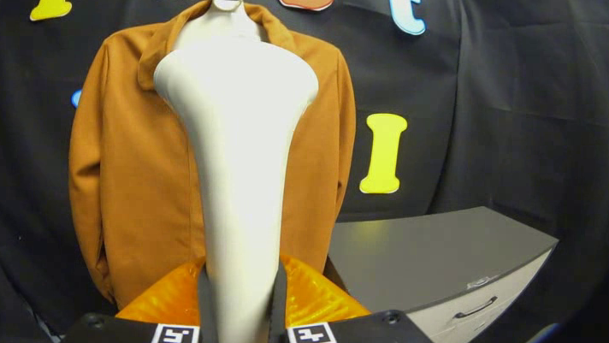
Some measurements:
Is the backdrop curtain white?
No, it's black.
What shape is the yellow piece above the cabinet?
It is shaped like a capital letter I.
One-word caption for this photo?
Jacket
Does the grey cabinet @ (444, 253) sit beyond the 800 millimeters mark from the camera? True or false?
False
